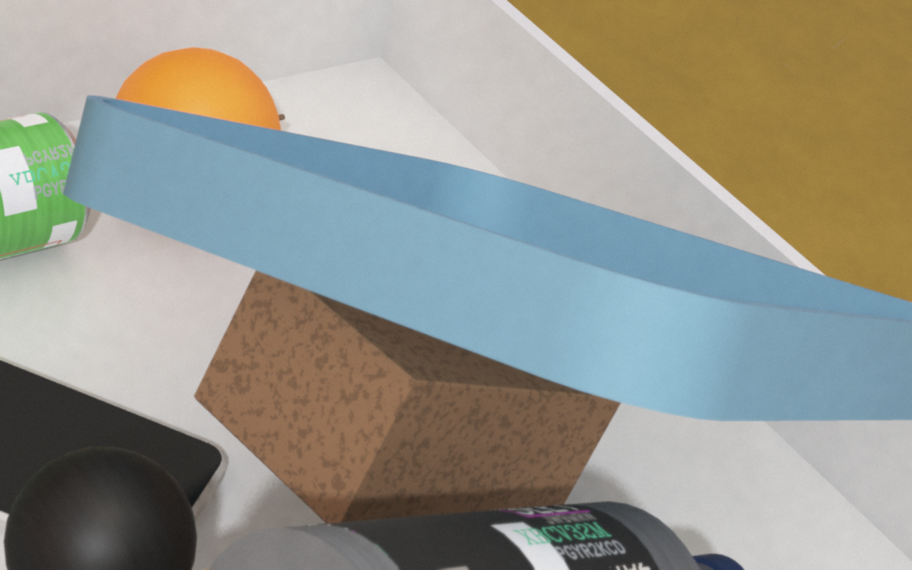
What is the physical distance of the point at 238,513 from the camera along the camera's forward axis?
0.682 metres

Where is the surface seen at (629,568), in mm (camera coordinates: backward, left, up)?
(-532, -48, -79)

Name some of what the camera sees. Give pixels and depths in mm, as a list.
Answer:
- tray [504,274]: 494 mm

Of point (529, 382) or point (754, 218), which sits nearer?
point (529, 382)

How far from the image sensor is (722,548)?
28.46 inches

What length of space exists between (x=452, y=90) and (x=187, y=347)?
0.722ft

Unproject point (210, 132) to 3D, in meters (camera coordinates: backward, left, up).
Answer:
(-0.655, 0.084, 0.052)

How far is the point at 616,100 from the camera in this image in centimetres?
81.8

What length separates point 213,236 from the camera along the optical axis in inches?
21.67

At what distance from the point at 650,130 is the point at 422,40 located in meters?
0.152

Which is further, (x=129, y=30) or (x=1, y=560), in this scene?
(x=129, y=30)

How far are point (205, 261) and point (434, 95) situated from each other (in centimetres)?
17.5

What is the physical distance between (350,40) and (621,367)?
47.2 centimetres

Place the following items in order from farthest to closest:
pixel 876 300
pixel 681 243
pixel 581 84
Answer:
pixel 581 84
pixel 681 243
pixel 876 300

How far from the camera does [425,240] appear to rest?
1.668ft

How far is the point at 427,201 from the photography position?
76.8 centimetres

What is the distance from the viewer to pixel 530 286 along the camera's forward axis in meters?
0.489

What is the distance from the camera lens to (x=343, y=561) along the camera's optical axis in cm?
45.3
